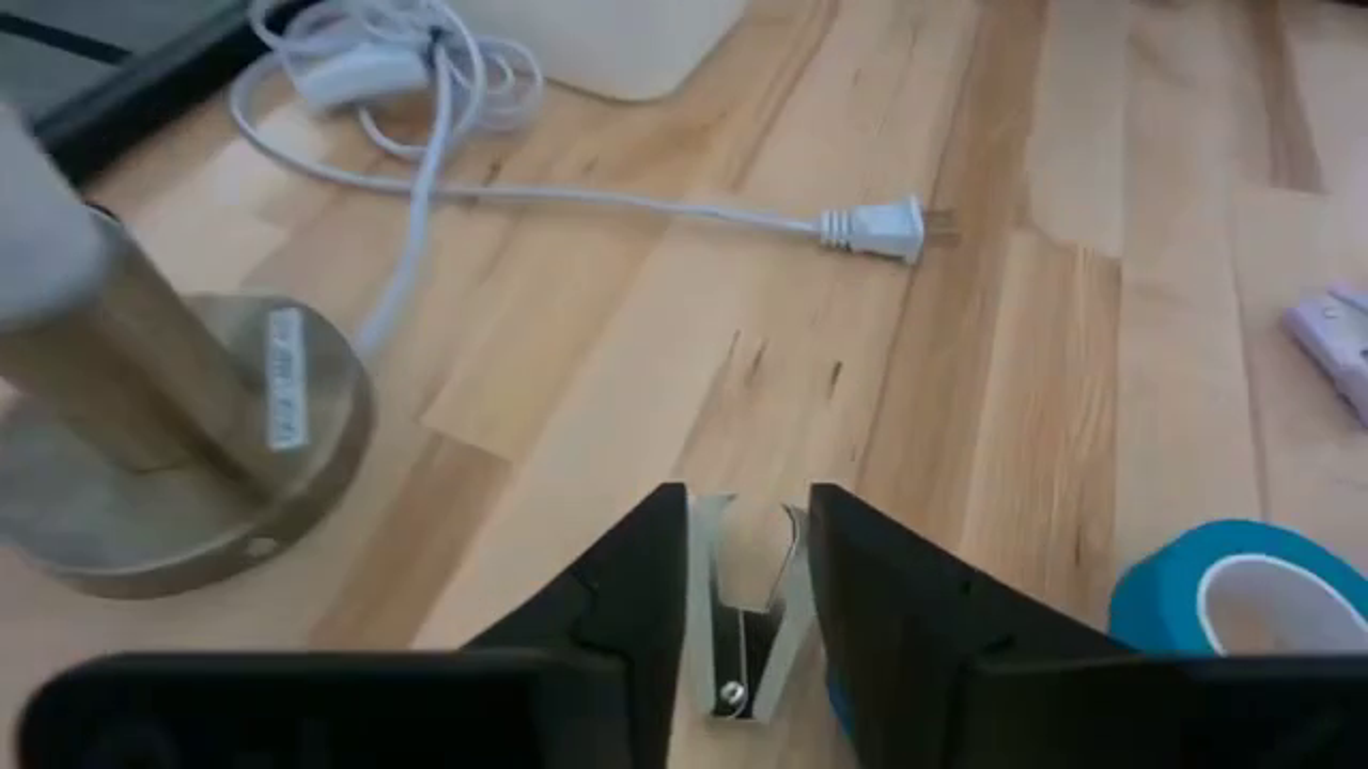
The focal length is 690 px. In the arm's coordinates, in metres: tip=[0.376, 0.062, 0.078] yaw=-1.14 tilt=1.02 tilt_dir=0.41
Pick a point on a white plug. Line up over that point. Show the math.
White plug: at (372, 73)
Spot straight below the gripper: (717, 672)
Offset right in the image ≈ -0.143 m
Offset up in the image ≈ 0.234 m
Image right, in the arm's axes = (cos(yaw), sin(yaw)) = (cos(-1.14), sin(-1.14)) = (0.418, -0.909)
Image up, in the arm's axes = (-sin(yaw), cos(yaw)) = (0.909, 0.418)
Move = offset right × image right + offset up × image up = -0.143 × (0.418, -0.909) + 0.234 × (0.909, 0.418) = (0.153, 0.228) m
Target = tip + move = (0.376, 0.062) + (0.153, 0.228) = (0.529, 0.290) m
Distance to move = √(0.153² + 0.228²) = 0.275 m
Lined up before moving (within 0.02 m)? 0.275 ≥ 0.02, so no
